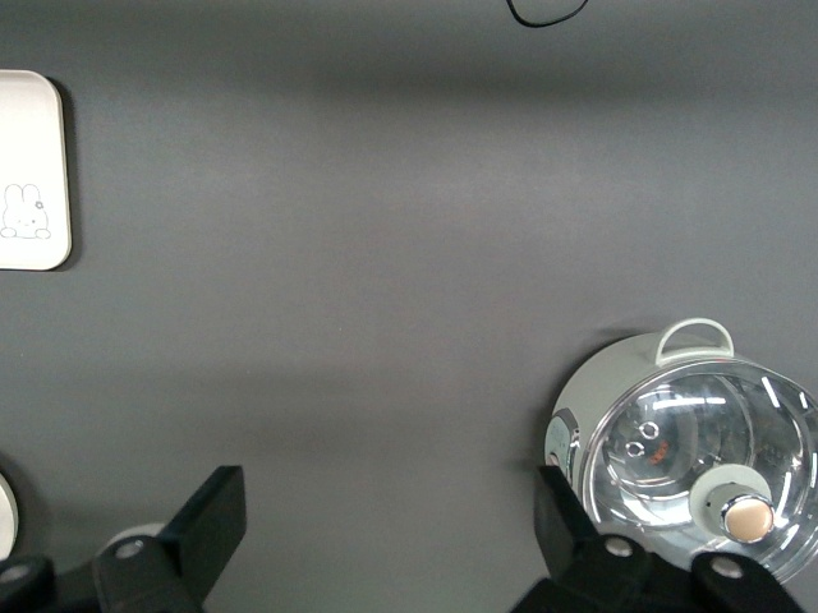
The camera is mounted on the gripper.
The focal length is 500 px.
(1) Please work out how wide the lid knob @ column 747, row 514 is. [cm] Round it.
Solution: 4 centimetres
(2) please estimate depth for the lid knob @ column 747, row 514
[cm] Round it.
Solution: 41 centimetres
